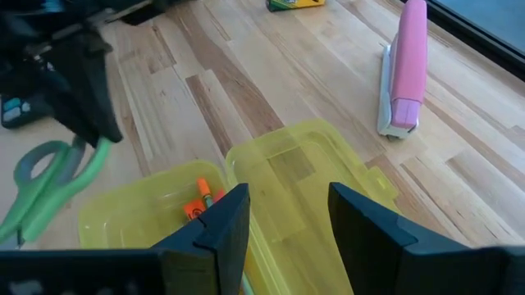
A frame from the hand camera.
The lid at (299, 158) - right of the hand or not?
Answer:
Yep
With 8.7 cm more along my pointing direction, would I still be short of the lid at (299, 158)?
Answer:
Yep
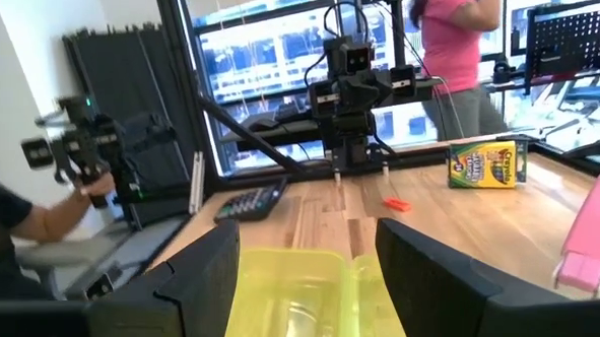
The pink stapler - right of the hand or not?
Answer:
Yep
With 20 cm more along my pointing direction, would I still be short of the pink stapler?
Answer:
Nope
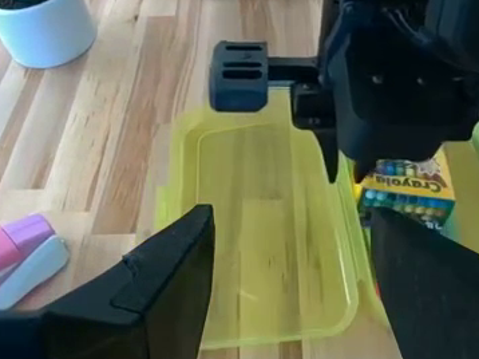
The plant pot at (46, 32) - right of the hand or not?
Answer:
Nope
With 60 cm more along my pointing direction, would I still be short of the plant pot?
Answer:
Nope
